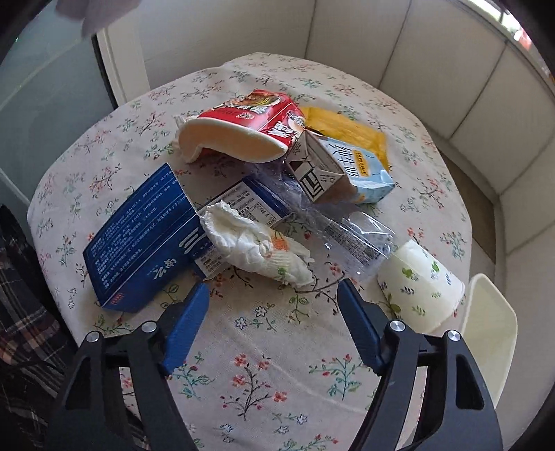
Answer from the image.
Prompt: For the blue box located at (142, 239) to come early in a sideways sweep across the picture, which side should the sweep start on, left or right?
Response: left

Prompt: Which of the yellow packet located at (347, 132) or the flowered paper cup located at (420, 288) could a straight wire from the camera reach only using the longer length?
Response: the yellow packet

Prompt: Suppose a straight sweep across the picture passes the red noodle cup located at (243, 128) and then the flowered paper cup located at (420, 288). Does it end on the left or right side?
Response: right

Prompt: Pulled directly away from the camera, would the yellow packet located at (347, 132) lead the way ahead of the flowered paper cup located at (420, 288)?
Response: yes

